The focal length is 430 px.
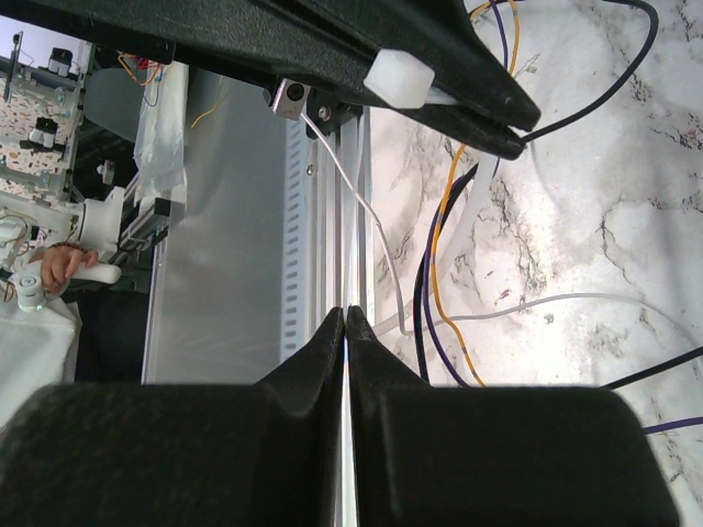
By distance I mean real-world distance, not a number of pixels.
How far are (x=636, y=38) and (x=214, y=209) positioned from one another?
1.587 feet

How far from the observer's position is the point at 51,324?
31.49 inches

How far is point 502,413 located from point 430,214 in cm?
24.7

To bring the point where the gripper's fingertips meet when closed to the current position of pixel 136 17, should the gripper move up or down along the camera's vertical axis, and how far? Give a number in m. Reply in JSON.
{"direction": "up", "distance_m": 0.070}

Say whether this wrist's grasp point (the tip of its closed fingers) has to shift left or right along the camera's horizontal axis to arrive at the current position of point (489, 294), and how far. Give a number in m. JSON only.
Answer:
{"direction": "right", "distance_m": 0.079}

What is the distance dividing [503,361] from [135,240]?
797mm

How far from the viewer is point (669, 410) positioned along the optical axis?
164 mm

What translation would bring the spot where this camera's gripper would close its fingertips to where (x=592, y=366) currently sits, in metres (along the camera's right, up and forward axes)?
(0.110, -0.026, 0.038)

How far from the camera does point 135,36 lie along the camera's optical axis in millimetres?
113

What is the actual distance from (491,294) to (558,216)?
0.05m

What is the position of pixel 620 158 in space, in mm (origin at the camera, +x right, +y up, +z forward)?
(119, 48, 191)

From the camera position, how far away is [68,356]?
0.82 metres

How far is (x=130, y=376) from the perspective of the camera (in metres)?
0.87

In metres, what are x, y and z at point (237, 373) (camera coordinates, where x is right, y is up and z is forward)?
(-0.121, -0.112, 0.448)

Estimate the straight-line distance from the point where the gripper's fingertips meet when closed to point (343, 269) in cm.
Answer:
19.1

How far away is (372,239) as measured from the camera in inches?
12.40

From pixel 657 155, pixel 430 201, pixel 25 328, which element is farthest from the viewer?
pixel 25 328

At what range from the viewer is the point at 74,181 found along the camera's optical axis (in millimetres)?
2803

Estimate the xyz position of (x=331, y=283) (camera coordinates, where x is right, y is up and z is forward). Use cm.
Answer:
(-1.8, -1.4, 34.6)

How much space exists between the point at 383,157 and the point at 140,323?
753 mm

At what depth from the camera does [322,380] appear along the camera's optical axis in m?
0.08

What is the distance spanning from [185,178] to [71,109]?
105.50 inches

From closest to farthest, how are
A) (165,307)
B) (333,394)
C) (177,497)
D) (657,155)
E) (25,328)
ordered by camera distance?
1. (177,497)
2. (333,394)
3. (657,155)
4. (165,307)
5. (25,328)

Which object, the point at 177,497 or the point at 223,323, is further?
the point at 223,323

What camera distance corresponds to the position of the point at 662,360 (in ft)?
0.55

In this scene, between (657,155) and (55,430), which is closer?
(55,430)

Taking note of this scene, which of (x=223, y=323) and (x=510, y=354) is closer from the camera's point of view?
(x=510, y=354)
